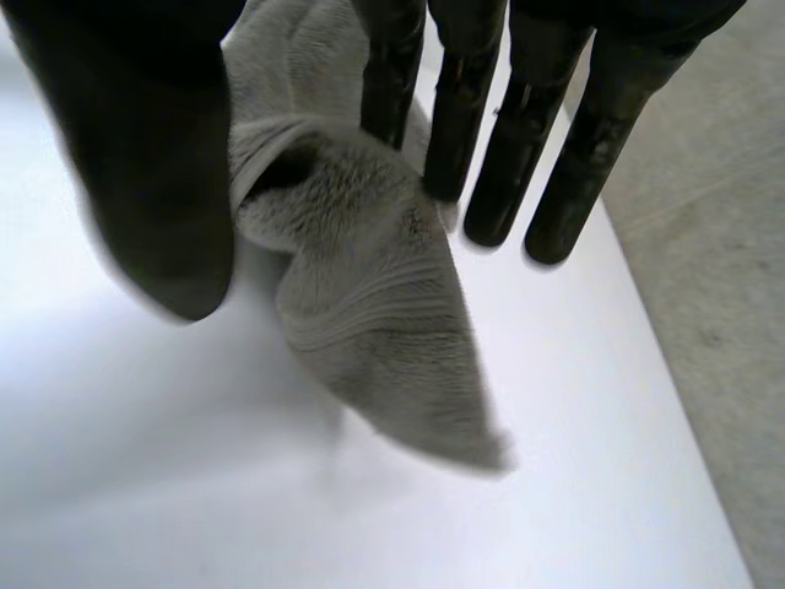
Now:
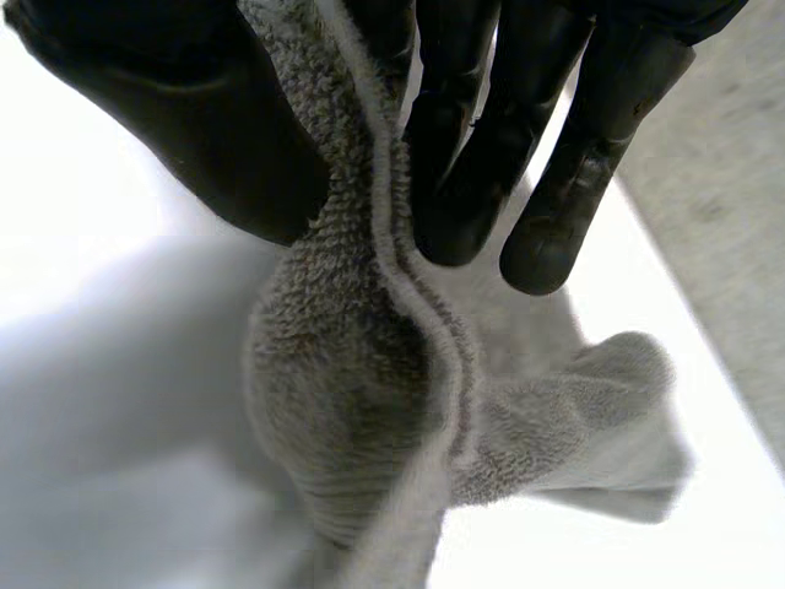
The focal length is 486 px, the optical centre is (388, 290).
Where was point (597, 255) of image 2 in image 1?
[608, 357]
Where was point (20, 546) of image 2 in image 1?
[283, 443]
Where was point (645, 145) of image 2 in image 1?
[666, 275]
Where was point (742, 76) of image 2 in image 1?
[747, 239]
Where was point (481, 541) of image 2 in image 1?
[487, 522]
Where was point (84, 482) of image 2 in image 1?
[306, 423]
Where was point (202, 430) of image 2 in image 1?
[355, 412]
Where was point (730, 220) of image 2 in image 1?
[726, 348]
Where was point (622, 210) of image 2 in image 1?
[639, 324]
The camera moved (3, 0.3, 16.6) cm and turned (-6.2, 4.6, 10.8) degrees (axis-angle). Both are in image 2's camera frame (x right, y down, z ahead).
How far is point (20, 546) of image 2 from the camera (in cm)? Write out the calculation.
In image 1: (283, 443)
Lens distortion: small
Corrected for the turn = (283, 443) rotated by (6.2, -4.6, -10.8) degrees = (271, 410)
Parallax in x = 271 - 20 = 251 px
Pixels from centre = 271 - 388 = -117 px
Depth = (focal length * move right - pixels from centre * move ahead) / parallax = (486 * 3 - (-117) * 16.6) / 251 = (1458 - (-1942.2)) / 251 = 3400.2 / 251 = 13.5 cm
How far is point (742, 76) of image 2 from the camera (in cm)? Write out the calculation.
In image 1: (747, 239)
Lens distortion: small
Corrected for the turn = (747, 239) rotated by (6.2, -4.6, -10.8) degrees = (678, 128)
Parallax in x = 678 - 742 = -64 px
Pixels from centre = 678 - 388 = 290 px
Depth = (focal length * move right - pixels from centre * move ahead) / parallax = (486 * 3 - 290 * 16.6) / (-64) = (1458 - 4814) / (-64) = -3356 / (-64) = 52.4 cm
